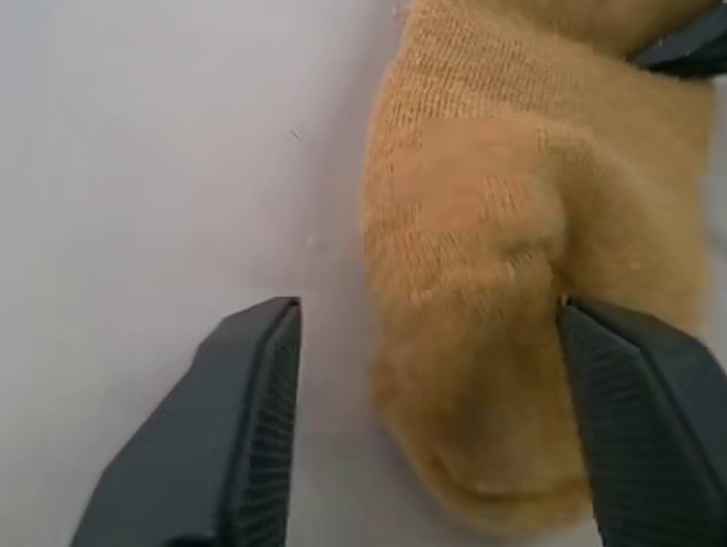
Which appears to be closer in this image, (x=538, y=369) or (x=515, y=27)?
(x=538, y=369)

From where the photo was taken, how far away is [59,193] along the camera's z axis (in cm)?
11.3

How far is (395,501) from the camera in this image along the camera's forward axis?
101 mm

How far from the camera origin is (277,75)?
14.6 cm

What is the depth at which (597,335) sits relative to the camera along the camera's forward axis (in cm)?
9.0

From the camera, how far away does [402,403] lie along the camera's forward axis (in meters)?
0.105

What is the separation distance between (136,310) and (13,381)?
0.020m

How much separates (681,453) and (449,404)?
4.1 centimetres

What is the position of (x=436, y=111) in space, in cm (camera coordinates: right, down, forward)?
(1.4, -3.2, 13.7)

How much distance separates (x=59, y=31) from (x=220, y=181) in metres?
0.043

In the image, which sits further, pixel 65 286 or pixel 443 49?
pixel 443 49

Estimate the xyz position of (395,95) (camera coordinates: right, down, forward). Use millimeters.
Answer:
(6, -35, 140)

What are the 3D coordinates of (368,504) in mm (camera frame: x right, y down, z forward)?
(1, 33, 100)

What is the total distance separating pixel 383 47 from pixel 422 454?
0.100 m

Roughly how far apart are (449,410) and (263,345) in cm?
3.0

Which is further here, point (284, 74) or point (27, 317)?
point (284, 74)

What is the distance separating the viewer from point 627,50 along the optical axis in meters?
0.188

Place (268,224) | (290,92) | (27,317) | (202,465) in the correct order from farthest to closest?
1. (290,92)
2. (268,224)
3. (27,317)
4. (202,465)

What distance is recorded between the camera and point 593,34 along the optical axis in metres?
0.181

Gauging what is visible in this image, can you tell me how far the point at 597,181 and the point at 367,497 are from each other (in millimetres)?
65

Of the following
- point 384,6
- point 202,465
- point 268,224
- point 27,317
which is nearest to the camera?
point 202,465

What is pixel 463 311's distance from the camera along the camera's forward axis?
0.099 meters

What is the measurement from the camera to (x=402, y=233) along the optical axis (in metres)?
0.111
